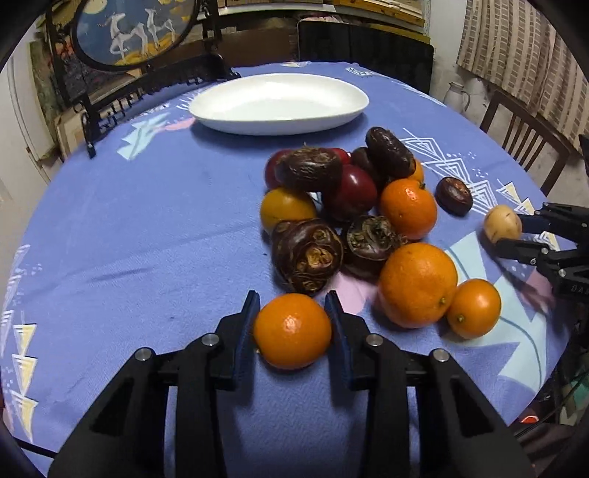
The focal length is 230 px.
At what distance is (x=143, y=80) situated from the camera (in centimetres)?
32.0

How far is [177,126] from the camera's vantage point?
28.7 centimetres

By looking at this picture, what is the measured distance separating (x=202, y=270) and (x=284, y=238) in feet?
0.213

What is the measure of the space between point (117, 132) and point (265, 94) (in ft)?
1.026

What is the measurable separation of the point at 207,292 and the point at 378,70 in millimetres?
2134

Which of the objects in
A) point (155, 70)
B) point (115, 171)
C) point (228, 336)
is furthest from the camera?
point (155, 70)

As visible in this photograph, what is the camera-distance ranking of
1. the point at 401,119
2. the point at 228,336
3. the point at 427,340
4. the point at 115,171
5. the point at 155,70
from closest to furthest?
the point at 228,336 → the point at 427,340 → the point at 115,171 → the point at 401,119 → the point at 155,70

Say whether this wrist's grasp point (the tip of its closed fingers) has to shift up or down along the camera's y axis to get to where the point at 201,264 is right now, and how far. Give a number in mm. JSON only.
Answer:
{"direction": "up", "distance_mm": 19}

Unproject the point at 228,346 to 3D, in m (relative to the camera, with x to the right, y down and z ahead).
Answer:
(-0.024, 0.039, 0.076)

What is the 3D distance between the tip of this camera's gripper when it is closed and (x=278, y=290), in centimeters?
1.0

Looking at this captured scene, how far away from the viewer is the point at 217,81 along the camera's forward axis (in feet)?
1.527

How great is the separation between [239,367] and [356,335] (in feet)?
0.152

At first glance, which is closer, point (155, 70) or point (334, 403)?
point (334, 403)

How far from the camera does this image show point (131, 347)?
0.107 m

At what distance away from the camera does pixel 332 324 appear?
0.321 ft

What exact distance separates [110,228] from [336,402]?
23.3 centimetres

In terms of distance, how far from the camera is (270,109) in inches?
11.39

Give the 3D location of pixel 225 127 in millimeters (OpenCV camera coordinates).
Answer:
(-71, -123, 214)

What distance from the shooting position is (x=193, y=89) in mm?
437

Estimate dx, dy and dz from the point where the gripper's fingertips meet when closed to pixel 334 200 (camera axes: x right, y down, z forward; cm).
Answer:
(2.8, -6.2, 1.4)

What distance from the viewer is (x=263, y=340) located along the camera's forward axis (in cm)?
9.0

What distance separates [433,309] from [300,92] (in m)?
0.383

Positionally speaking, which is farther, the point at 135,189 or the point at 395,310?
the point at 135,189

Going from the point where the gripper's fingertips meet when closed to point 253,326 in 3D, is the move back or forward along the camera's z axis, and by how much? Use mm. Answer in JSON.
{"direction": "back", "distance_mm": 33}

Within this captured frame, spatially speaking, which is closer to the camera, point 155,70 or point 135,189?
point 135,189

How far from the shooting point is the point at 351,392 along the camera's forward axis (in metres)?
0.095

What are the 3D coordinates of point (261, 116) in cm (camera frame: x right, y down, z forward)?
(-4.1, -17.0, 27.2)
